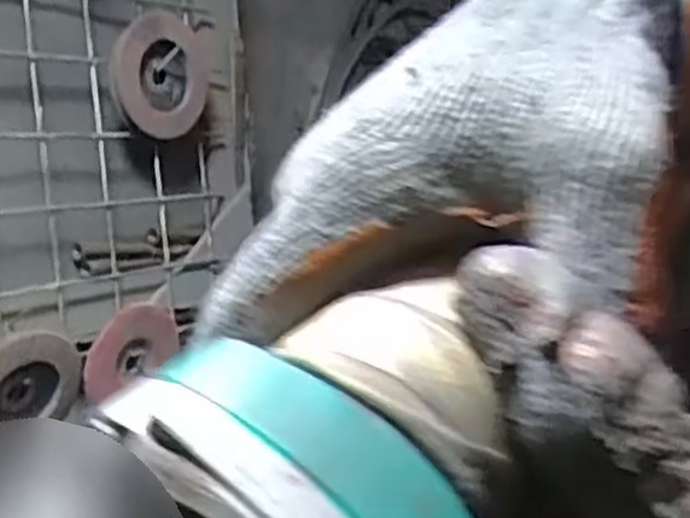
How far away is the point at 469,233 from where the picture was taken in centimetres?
18.6

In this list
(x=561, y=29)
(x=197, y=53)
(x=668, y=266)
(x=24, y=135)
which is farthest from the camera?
(x=197, y=53)

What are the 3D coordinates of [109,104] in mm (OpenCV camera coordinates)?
(-174, -114, 668)

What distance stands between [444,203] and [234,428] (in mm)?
72

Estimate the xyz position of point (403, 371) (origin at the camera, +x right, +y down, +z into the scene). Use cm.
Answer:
(1.1, 2.0, 16.1)

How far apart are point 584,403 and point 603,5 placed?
0.106 metres

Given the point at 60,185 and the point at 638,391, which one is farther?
the point at 60,185

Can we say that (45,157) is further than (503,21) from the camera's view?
Yes

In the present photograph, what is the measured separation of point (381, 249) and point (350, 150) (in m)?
0.022

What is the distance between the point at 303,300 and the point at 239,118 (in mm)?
632

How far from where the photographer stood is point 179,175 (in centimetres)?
71.2

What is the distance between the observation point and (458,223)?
0.607 feet

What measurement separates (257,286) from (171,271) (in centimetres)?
54.5

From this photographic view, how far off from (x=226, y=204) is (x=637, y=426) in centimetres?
65.0

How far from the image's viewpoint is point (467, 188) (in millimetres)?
185

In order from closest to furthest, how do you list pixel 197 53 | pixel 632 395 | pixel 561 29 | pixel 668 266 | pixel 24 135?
pixel 632 395 → pixel 668 266 → pixel 561 29 → pixel 24 135 → pixel 197 53

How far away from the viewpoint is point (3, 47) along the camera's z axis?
1.976 ft

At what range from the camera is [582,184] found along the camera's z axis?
0.175m

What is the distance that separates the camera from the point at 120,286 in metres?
0.668

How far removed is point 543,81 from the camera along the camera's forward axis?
0.188 metres

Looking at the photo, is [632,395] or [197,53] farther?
[197,53]

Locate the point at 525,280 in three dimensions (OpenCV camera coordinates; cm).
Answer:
(3.3, 0.4, 16.2)

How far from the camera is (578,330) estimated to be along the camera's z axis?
15.6 centimetres
